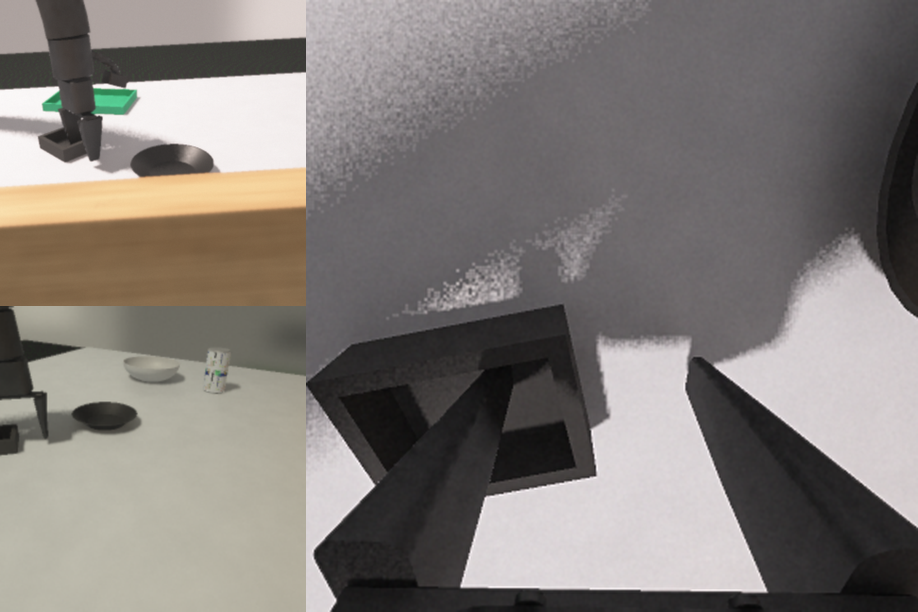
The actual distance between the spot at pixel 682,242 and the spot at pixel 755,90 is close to 2.1 inches.
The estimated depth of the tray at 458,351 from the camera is 3.9 inches.
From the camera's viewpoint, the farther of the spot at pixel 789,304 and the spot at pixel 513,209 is the spot at pixel 789,304.
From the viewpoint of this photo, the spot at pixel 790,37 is 4.0 inches away.
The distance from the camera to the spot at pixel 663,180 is 4.4 inches.
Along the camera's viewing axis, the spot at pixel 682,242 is 4.9 inches out.
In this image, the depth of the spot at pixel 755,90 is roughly 4.2 inches.
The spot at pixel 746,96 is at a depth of 4.2 inches.
